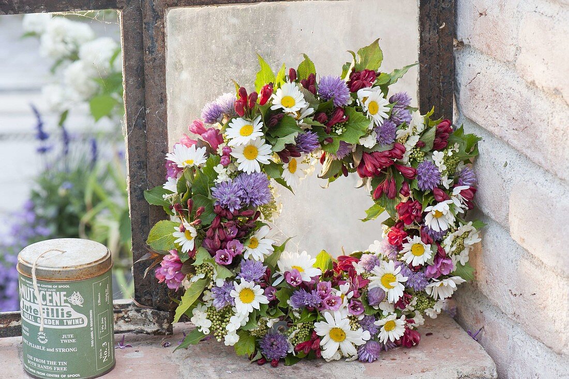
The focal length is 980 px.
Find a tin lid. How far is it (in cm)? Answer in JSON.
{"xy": [64, 260], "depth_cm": 86.7}
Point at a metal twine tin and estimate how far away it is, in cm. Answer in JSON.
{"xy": [66, 309], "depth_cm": 86.3}
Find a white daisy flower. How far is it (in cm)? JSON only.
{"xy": [339, 337], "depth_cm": 90.8}
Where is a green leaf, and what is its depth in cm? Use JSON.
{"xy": [190, 297], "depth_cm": 88.8}
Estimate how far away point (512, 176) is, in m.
0.868
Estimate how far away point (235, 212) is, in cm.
87.8
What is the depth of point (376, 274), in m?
0.934
